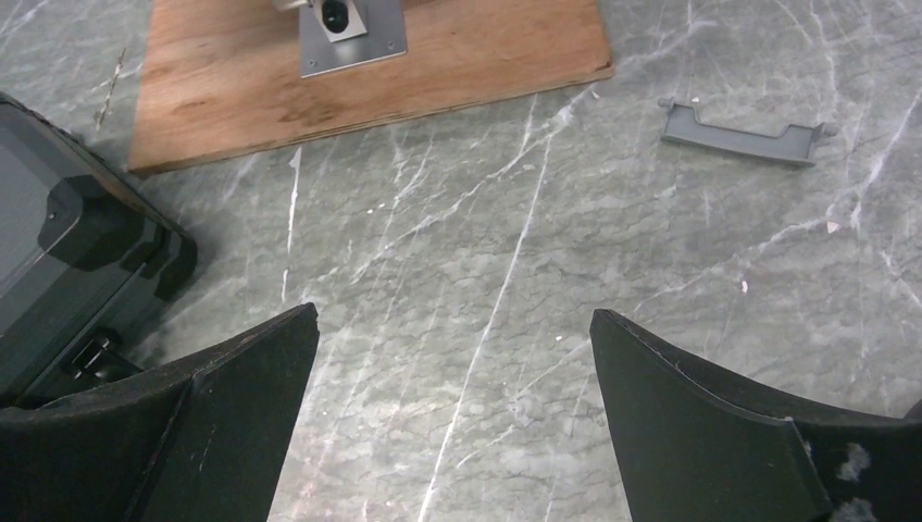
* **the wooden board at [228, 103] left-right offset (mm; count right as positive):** -219
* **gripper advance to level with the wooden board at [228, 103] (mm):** 308
